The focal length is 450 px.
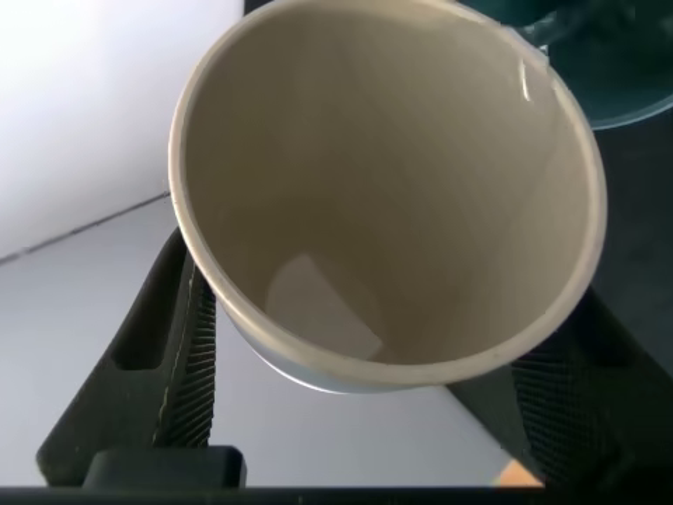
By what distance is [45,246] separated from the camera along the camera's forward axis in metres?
0.41

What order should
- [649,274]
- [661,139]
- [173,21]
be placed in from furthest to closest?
[173,21]
[649,274]
[661,139]

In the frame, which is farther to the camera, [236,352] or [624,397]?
[236,352]

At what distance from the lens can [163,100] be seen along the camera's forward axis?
0.39m

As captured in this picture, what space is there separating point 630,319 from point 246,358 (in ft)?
0.91

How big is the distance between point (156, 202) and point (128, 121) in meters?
0.11

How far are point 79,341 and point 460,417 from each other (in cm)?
32.7

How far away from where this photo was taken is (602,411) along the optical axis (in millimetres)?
74

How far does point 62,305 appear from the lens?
38.5 centimetres

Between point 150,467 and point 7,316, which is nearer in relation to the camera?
point 150,467

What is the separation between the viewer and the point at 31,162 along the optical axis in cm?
34.5

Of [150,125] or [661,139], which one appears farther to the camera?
[150,125]

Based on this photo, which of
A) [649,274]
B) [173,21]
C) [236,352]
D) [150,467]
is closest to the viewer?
[150,467]

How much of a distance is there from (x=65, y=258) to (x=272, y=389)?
23.3cm

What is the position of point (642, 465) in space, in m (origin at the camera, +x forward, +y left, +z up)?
(0.067, -0.044, -0.031)

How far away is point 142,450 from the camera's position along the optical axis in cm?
6.4

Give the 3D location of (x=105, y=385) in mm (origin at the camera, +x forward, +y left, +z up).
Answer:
(73, 38, -22)

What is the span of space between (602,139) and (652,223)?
45 mm

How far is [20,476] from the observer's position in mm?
305

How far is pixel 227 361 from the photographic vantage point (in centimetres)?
38.0

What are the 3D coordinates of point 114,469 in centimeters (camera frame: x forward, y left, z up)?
(6.2, 3.1, -3.0)

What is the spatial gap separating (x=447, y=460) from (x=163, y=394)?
0.34 meters

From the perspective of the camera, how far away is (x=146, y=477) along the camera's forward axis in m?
0.06
